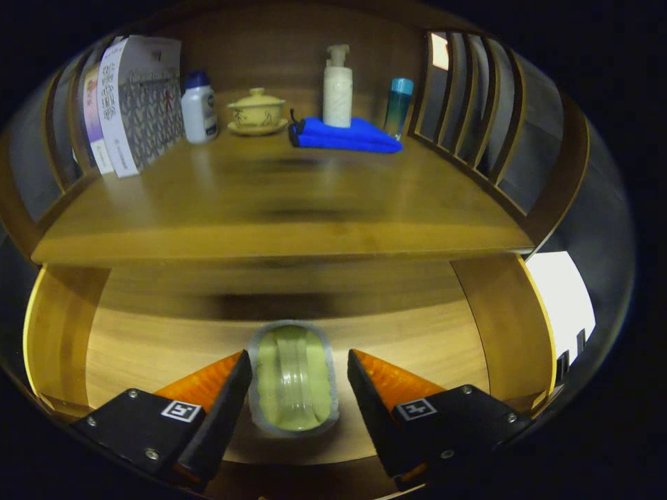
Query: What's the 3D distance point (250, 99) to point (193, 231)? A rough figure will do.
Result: roughly 9 inches
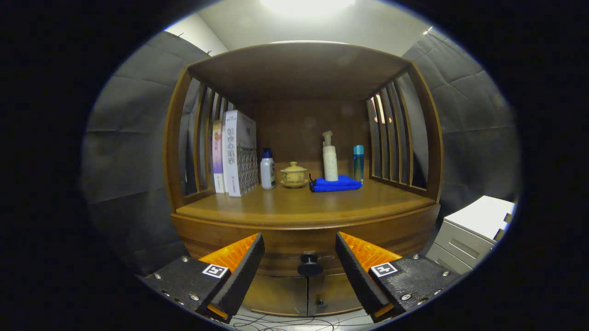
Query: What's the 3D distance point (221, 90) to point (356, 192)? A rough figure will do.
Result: roughly 21 inches
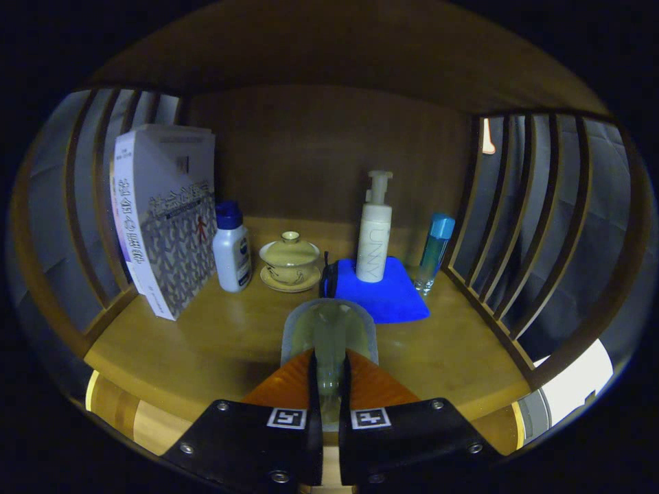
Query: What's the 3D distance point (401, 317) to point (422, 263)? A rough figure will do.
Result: roughly 4 inches
